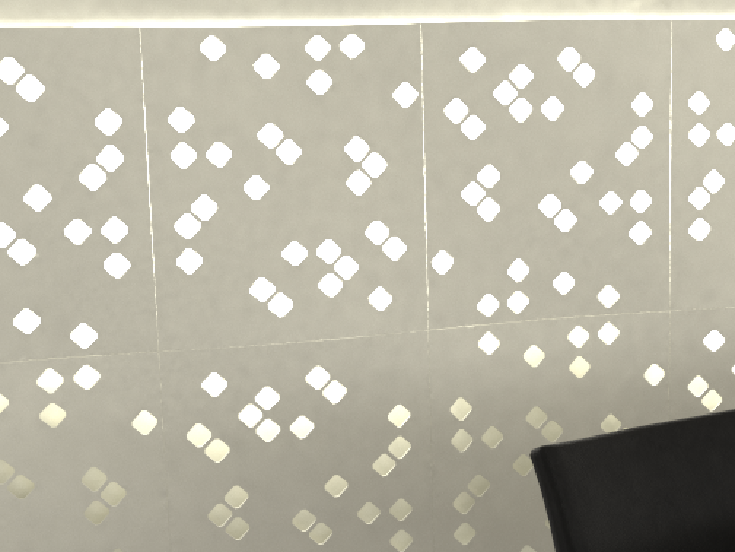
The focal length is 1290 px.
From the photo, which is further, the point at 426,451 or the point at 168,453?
the point at 426,451

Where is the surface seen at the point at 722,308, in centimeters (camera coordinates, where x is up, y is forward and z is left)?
(-8, 306, -82)

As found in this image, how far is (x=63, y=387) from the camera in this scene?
261cm

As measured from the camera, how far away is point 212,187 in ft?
8.73

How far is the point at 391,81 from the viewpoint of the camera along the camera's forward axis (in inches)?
109

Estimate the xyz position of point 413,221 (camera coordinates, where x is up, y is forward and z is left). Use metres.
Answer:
(0.12, 2.81, -0.10)

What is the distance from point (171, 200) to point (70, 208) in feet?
0.67

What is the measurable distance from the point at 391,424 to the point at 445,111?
0.69 m

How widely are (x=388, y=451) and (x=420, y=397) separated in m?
0.14

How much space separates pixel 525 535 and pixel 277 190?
3.20 ft

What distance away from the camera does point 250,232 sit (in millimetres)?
2686

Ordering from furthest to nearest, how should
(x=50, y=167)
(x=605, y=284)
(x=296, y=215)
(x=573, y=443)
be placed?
1. (x=605, y=284)
2. (x=296, y=215)
3. (x=50, y=167)
4. (x=573, y=443)

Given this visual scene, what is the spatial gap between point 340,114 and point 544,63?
0.47 m

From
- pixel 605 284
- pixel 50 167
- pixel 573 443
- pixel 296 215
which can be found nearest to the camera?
pixel 573 443

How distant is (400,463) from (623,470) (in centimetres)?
111

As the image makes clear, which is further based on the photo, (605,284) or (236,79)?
(605,284)

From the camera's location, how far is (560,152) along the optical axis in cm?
290

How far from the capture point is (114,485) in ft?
8.87

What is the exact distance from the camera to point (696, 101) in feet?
10.1

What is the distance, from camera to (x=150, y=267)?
104 inches

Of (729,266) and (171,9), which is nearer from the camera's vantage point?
(171,9)

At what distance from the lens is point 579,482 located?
1.71 meters

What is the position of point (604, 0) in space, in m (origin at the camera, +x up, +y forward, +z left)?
(0.61, 2.98, -0.53)
